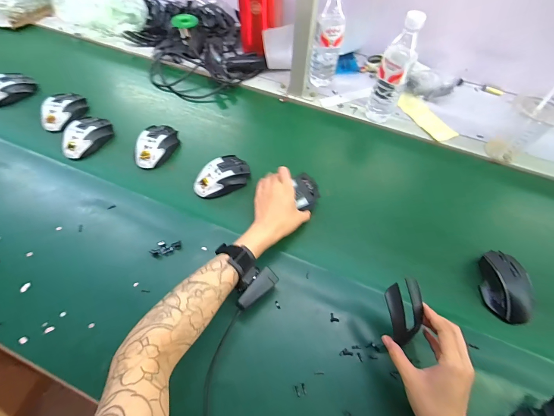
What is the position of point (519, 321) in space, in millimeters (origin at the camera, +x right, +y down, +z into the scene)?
(378, 177, 441)

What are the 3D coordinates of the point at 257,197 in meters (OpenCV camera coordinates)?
(-0.035, -0.019, 0.506)

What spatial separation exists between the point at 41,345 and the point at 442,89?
3.141 feet

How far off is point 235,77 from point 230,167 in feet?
1.04

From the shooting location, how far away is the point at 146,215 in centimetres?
53.1

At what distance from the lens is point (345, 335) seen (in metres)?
0.43

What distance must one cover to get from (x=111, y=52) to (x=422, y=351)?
104.2 centimetres

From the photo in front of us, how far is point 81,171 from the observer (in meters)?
0.58

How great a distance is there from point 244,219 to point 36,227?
0.37m

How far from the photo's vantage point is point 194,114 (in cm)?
69.2

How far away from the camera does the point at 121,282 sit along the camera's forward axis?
18.06 inches

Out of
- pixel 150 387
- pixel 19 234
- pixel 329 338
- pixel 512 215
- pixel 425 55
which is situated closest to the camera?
pixel 150 387

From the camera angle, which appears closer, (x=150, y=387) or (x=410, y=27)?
(x=150, y=387)

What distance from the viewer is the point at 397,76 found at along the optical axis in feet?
1.94

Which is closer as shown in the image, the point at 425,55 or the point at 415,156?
the point at 415,156

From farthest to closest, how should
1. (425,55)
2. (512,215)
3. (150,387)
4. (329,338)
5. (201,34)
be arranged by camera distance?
1. (425,55)
2. (201,34)
3. (512,215)
4. (329,338)
5. (150,387)

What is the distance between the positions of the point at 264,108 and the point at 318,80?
0.17m

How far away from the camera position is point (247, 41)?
77.7 centimetres

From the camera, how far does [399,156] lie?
0.69m

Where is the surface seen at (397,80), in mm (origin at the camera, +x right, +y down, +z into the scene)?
(252, -267, 594)

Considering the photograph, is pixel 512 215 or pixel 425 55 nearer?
pixel 512 215

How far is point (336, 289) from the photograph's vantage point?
47.2 centimetres

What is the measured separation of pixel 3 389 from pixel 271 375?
824 mm
